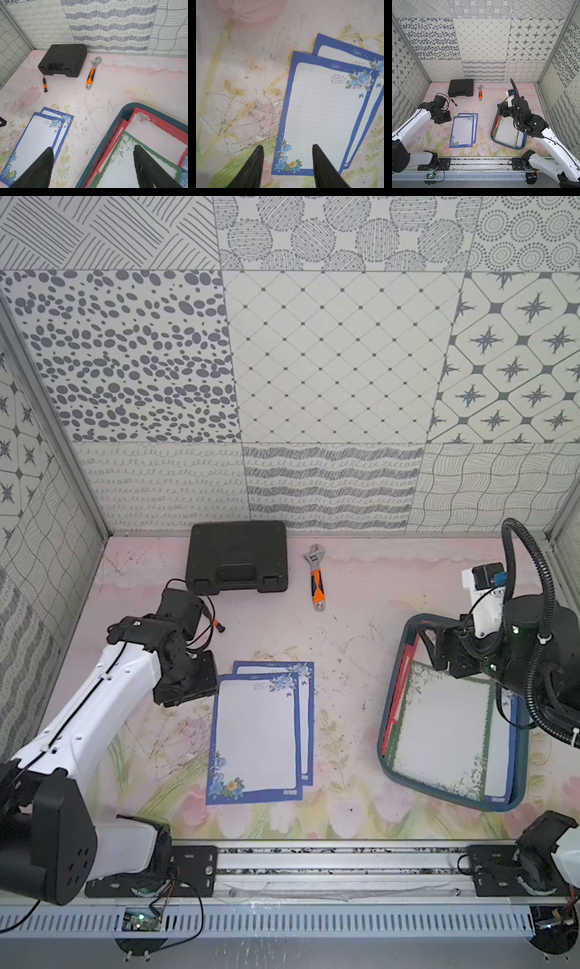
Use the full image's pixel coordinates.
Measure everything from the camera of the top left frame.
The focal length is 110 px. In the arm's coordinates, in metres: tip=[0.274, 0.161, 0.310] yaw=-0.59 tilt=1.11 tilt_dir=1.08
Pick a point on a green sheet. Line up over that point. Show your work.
Green sheet: pixel (122, 162)
Going straight down, the gripper lands at: (110, 168)
Error right in the picture ≈ 0.037 m
Error up in the picture ≈ 0.014 m
Picture right, in the arm's axes = (cos(yaw), sin(yaw)) = (cos(-0.59), sin(-0.59)) = (0.831, -0.556)
Picture up, in the arm's axes = (-sin(yaw), cos(yaw)) = (0.556, 0.831)
Move = error right × picture right + error up × picture up = 0.037 × (0.831, -0.556) + 0.014 × (0.556, 0.831) = (0.039, -0.009) m
Goal = tip + move = (0.274, 0.161) + (0.039, -0.009) = (0.313, 0.152) m
Length of the move = √(0.039² + (-0.009)²) = 0.040 m
Lined up before moving (within 0.02 m)? 0.040 ≥ 0.02, so no
